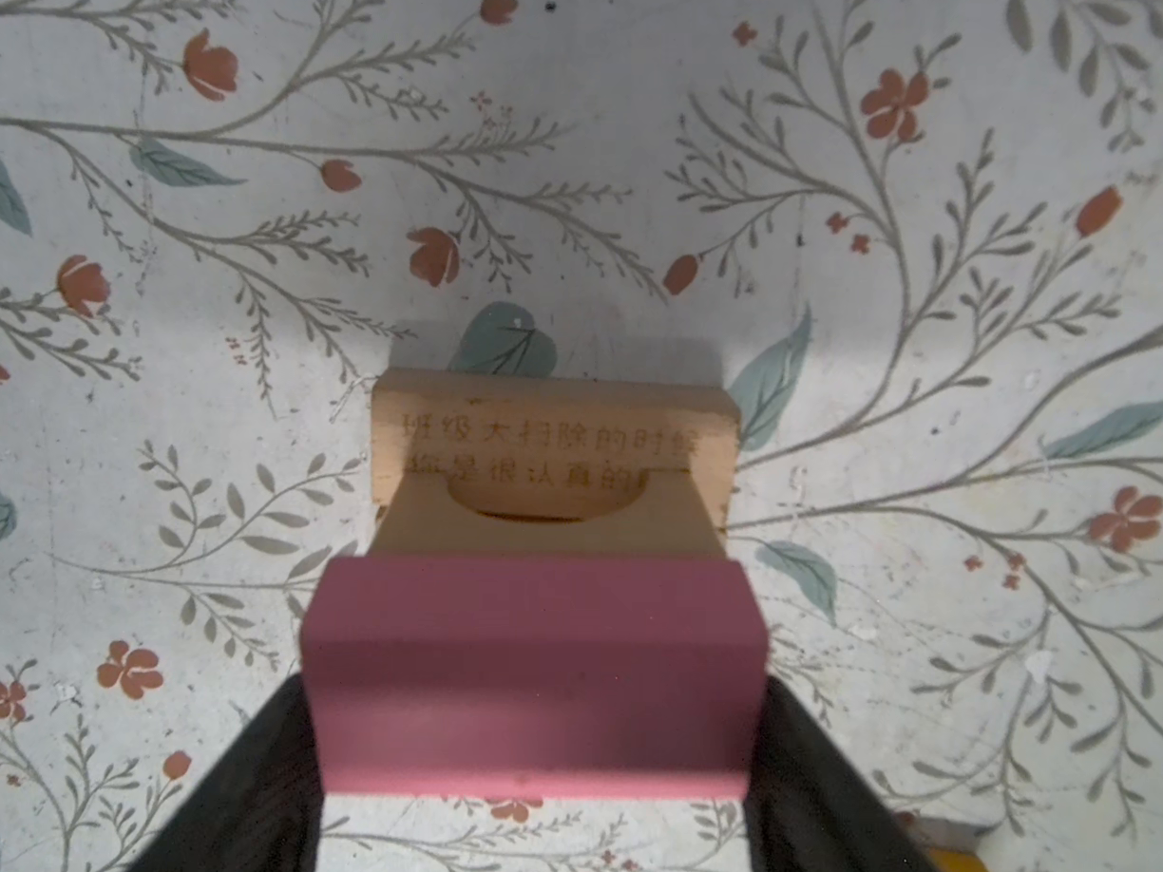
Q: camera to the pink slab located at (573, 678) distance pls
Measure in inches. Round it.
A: 3 in
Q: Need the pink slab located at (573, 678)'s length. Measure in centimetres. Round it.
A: 6 cm
